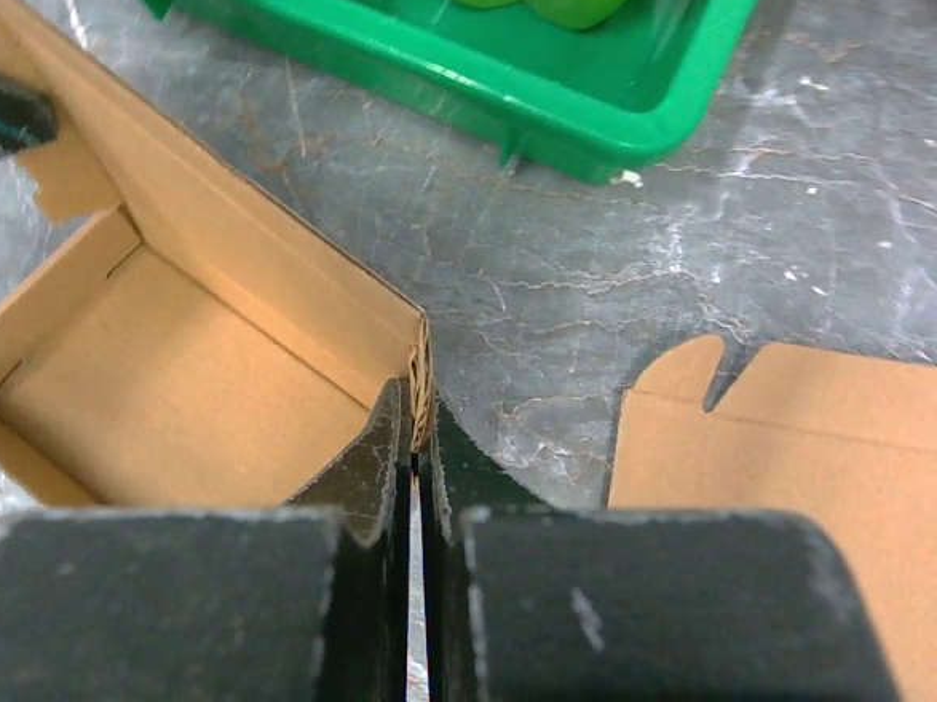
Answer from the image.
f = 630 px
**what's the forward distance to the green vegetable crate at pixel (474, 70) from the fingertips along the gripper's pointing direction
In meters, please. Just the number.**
0.081

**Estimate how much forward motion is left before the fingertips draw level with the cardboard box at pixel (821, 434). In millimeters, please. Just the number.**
17

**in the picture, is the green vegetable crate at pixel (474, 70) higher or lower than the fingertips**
higher

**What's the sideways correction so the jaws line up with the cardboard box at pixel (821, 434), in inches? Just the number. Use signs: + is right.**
5.2

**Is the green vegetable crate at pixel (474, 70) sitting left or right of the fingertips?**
right

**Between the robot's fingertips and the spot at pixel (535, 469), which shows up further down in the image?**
the spot at pixel (535, 469)

